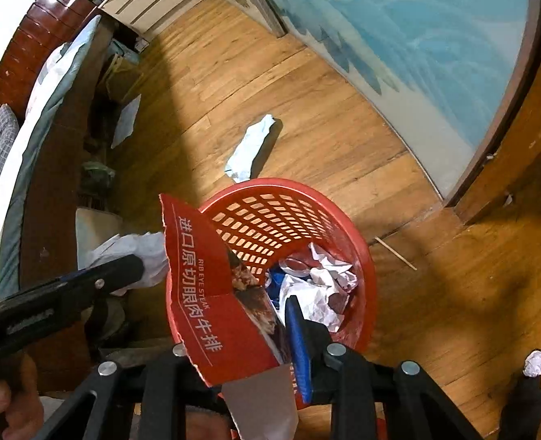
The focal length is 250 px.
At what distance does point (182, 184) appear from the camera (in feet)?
2.314

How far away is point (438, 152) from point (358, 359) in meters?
0.382

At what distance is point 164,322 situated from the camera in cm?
62.6

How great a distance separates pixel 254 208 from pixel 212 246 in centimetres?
23.9

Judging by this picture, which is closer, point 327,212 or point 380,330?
point 327,212

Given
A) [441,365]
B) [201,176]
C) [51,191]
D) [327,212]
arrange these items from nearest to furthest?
[327,212], [441,365], [51,191], [201,176]

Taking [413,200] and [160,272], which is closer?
[160,272]

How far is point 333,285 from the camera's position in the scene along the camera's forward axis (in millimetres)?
411

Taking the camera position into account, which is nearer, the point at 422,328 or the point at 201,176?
the point at 422,328

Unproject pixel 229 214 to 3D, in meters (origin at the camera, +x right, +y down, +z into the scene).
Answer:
(-0.056, -0.007, 0.338)

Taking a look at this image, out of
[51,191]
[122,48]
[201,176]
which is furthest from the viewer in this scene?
[122,48]

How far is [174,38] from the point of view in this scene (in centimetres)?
107.2

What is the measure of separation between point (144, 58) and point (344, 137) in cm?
141.4

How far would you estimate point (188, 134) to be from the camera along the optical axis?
748 millimetres

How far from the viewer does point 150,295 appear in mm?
672

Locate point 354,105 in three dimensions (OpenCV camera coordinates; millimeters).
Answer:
(200, -274, 529)

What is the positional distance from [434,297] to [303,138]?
1.452 feet

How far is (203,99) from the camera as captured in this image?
0.766 meters

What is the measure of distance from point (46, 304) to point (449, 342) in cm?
54.4

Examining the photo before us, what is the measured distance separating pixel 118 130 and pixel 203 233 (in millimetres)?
1233

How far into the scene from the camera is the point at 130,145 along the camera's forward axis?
91.5cm

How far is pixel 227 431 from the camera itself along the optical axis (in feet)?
1.175

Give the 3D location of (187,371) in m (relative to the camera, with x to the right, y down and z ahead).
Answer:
(-0.027, 0.049, 0.068)
